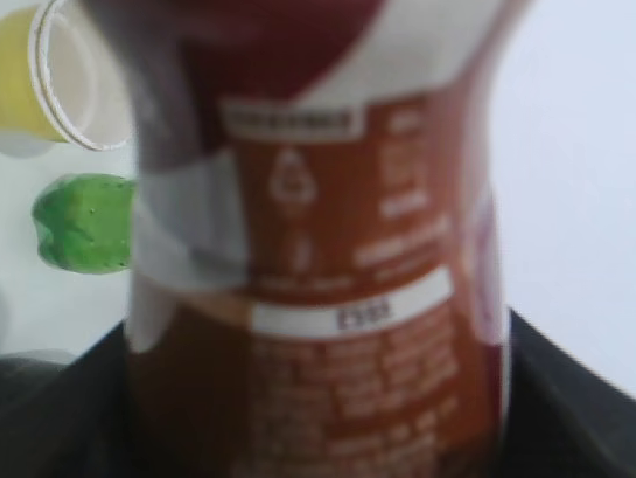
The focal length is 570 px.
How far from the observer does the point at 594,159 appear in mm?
527

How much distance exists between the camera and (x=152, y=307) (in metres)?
0.078

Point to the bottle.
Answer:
(315,249)

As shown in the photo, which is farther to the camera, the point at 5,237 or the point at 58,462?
the point at 5,237

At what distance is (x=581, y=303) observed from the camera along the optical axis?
570mm

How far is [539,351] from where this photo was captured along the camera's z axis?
0.092 metres

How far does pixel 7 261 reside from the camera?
35.4 cm

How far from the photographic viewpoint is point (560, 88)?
513 millimetres

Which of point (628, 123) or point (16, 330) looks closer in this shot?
point (16, 330)

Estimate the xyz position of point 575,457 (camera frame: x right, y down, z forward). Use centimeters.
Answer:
(3.1, 2.6, 7.0)

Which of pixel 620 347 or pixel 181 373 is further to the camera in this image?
pixel 620 347

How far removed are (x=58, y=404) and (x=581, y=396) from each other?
7.1 cm

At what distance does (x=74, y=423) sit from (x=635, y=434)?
7.0 cm

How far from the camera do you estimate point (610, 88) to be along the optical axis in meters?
0.506

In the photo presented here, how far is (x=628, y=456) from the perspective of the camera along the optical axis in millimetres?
66

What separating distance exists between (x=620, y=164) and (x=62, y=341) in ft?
1.597

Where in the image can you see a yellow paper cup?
[22, 78]

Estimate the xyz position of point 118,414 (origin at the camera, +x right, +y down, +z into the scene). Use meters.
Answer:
(-0.029, 0.025, 0.085)

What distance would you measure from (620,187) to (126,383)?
1.789ft
